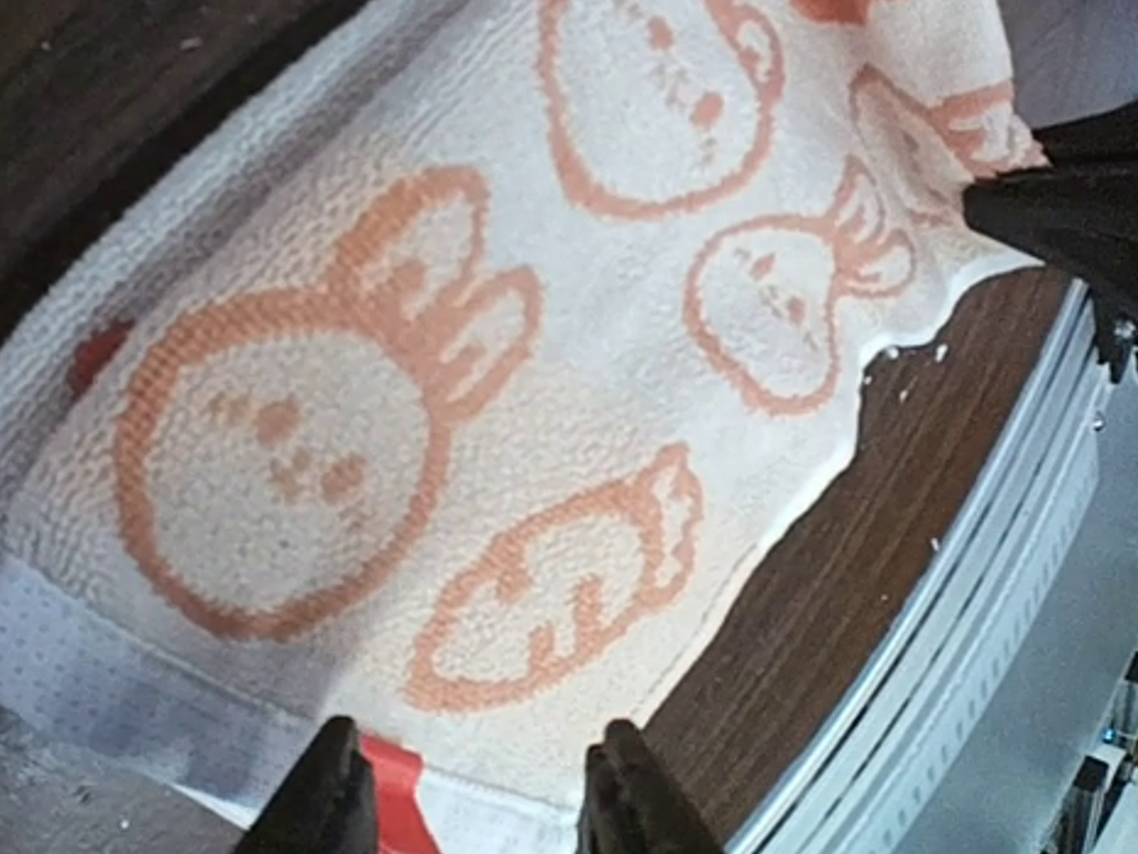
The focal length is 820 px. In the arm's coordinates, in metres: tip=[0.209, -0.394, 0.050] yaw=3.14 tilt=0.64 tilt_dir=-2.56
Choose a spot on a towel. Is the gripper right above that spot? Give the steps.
Towel: pixel (419, 427)
Spot straight below the gripper: (380, 665)
Gap right in the picture ≈ 0.006 m
Gap up in the picture ≈ 0.037 m
Picture right, in the arm's axes = (cos(yaw), sin(yaw)) = (cos(3.14), sin(3.14)) = (-1.000, 0.002)
Picture up, in the arm's axes = (-sin(yaw), cos(yaw)) = (-0.002, -1.000)
Move = gap right × picture right + gap up × picture up = 0.006 × (-1.000, 0.002) + 0.037 × (-0.002, -1.000) = (-0.006, -0.037) m
New position = tip + move = (0.209, -0.394) + (-0.006, -0.037) = (0.203, -0.431) m
Distance to move = √((-0.006)² + (-0.037)²) = 0.037 m
Lined up (within 0.02 m)? 0.037 ≥ 0.02, so no
